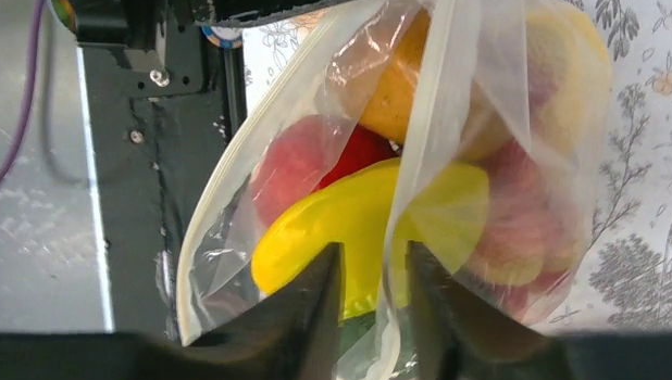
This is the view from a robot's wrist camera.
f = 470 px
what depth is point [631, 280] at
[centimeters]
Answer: The depth is 30.9 centimeters.
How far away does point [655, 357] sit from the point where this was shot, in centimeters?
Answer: It's roughly 3.1 centimeters from the lens.
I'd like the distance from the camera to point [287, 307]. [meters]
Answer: Close to 0.090 meters.
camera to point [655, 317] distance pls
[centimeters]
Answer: Estimated at 30.6 centimeters.
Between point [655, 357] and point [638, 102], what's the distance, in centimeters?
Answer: About 33.2 centimeters apart.
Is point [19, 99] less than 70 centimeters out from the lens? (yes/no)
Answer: Yes
